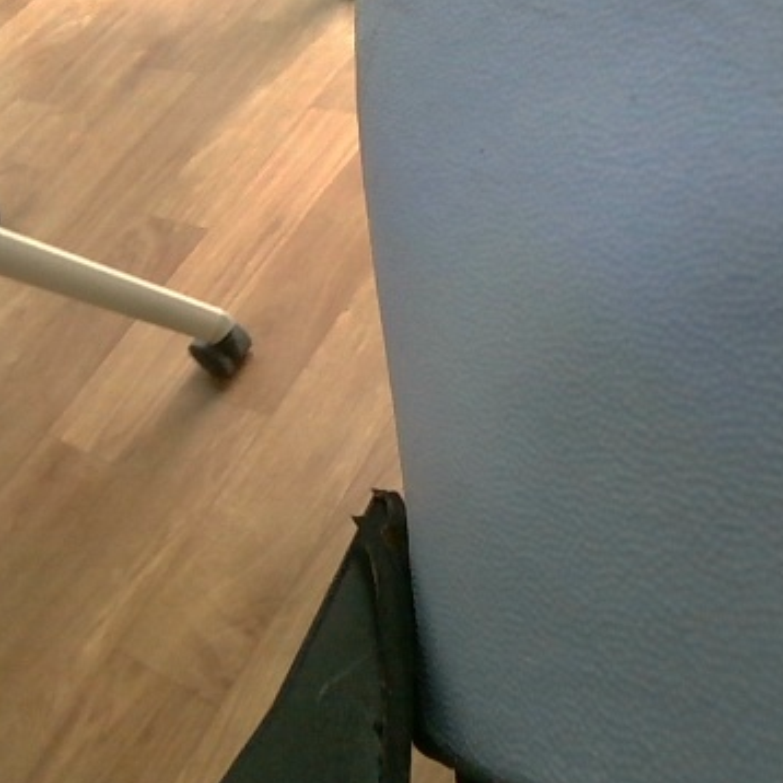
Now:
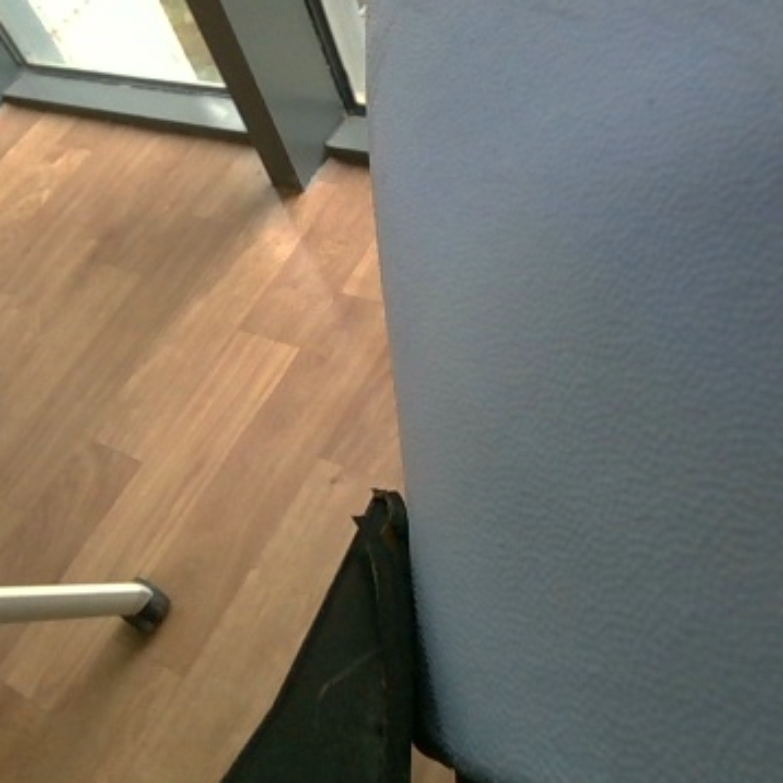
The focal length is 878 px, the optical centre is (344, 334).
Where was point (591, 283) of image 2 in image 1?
moved
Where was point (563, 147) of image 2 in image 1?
moved
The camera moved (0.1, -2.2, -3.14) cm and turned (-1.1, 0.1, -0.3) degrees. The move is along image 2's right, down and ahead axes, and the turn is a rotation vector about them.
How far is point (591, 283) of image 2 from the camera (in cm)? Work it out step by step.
Same point in image 1: it moved, so can't triangulate
Depth ≈ 6.7 cm
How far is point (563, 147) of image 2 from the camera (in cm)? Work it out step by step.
Same point in image 1: it moved, so can't triangulate
Depth ≈ 6.8 cm
